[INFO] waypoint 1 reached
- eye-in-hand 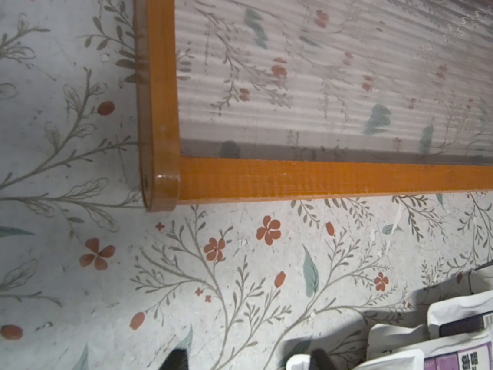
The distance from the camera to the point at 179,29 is 160 mm.
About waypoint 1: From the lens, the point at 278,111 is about 184 mm away.
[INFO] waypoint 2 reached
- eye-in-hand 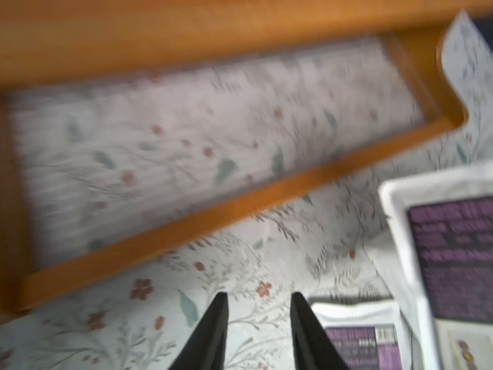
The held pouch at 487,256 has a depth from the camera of 96 mm.
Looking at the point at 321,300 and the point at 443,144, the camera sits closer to the point at 321,300.
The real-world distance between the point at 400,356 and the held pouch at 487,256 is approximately 159 mm.
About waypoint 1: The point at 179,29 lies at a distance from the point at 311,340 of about 192 mm.
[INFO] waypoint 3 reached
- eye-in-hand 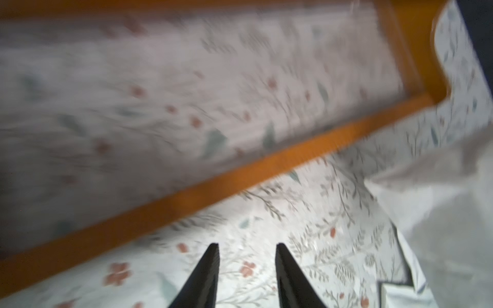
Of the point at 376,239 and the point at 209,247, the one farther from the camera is the point at 376,239.
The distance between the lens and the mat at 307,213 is 187 mm.
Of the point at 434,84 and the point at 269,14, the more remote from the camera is the point at 434,84.
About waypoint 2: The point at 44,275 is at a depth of 151 mm.
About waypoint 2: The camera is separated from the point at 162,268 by 184 mm.
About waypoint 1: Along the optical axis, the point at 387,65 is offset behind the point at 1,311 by 113 mm.
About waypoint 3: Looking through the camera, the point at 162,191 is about 149 mm away.
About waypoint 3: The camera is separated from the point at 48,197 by 127 mm.
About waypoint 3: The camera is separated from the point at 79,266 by 126 mm.
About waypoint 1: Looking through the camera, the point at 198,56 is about 164 mm away.
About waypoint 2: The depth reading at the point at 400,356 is 192 mm.
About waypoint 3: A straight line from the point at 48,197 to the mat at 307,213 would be 222 mm long.
